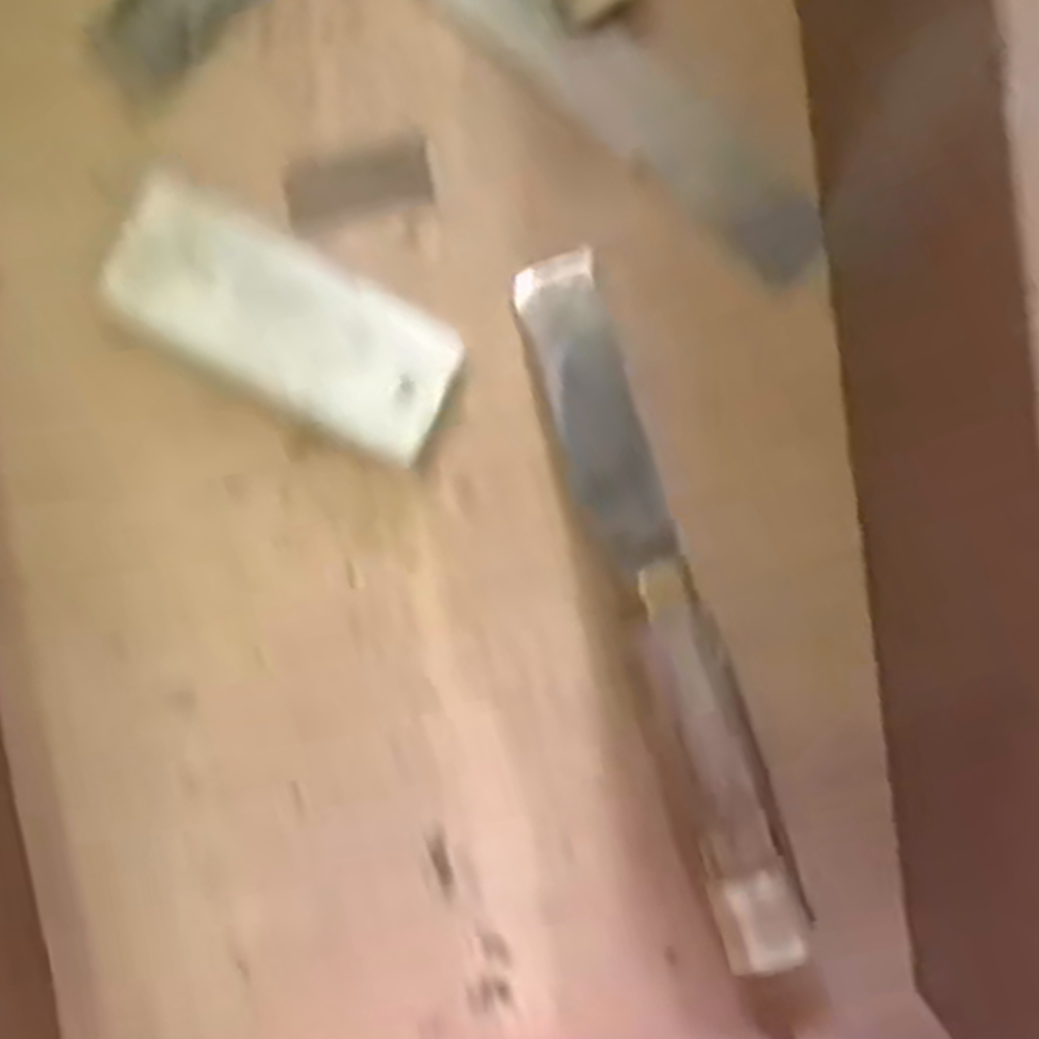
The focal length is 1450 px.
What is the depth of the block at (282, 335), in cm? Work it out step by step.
Opposite edges: (119, 230), (442, 406)
Physical size ≈ 10.6 cm
Size in the image = √((442 - 119)² + (406 - 230)²) = 368 px
Depth = focal length × physical size / size in the image = 1450 × 10.6 / 368 = 41.8 cm
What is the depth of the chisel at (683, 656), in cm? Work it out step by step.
Opposite edges: (541, 263), (782, 973)
Physical size ≈ 21.7 cm
Size in the image = √((782 - 541)² + (973 - 263)²) = 750 px
Depth = focal length × physical size / size in the image = 1450 × 21.7 / 750 = 42.0 cm
